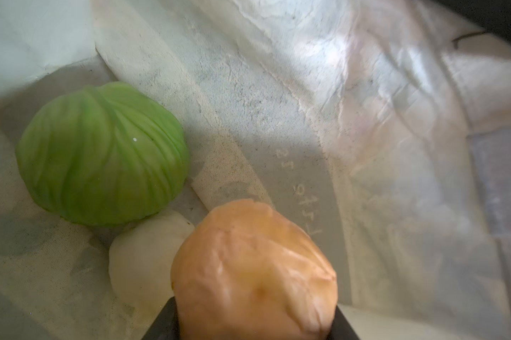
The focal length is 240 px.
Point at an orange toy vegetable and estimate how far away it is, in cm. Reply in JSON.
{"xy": [251, 267], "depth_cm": 6.6}
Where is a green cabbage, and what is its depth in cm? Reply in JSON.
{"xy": [101, 152], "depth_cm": 12.9}
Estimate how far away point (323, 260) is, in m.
0.074
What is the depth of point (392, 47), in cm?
9.0
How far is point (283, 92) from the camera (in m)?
0.137
